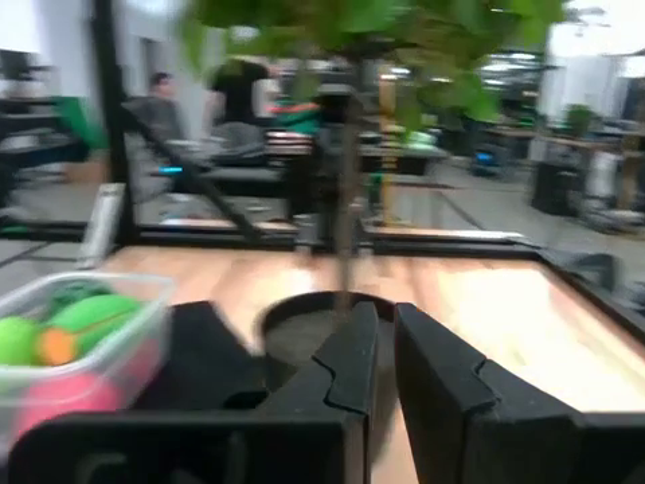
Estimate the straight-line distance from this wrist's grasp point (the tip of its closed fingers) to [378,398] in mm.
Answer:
186

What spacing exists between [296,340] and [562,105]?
492.7cm

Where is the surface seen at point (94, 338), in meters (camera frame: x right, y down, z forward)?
(-0.161, 0.068, 0.318)

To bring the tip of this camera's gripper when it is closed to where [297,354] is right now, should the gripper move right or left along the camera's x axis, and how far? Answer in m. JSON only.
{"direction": "left", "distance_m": 0.034}

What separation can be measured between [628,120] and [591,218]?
0.91 m

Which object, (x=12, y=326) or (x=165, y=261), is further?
(x=165, y=261)

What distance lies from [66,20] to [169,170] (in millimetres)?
5001

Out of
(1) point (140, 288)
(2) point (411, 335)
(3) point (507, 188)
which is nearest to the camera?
(2) point (411, 335)

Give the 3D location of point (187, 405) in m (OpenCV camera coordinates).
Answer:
(-0.108, 0.132, 0.357)

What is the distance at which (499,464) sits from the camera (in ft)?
0.17

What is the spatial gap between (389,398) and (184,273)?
17.73 inches

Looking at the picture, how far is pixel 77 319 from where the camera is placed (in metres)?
0.32

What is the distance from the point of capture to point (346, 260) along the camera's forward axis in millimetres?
300

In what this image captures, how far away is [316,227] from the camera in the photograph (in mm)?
781

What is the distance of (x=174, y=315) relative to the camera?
1.661 ft

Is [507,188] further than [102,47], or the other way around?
[507,188]

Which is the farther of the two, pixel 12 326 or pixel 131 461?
pixel 12 326

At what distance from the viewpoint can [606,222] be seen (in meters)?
3.56

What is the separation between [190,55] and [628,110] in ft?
14.79

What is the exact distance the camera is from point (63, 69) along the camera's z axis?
469.2 centimetres

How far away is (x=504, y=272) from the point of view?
2.298 ft

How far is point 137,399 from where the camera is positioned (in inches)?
14.41

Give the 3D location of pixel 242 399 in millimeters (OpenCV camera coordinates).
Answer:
(-63, 125, 349)

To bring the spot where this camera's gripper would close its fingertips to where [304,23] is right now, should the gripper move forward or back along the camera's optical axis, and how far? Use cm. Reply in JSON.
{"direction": "forward", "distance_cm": 9.5}

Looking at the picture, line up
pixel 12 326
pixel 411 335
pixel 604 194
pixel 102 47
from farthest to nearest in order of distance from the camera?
1. pixel 604 194
2. pixel 102 47
3. pixel 12 326
4. pixel 411 335

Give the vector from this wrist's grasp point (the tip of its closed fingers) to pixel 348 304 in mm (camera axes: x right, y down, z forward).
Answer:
(2, 25, 204)

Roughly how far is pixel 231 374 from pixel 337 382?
14.10 inches
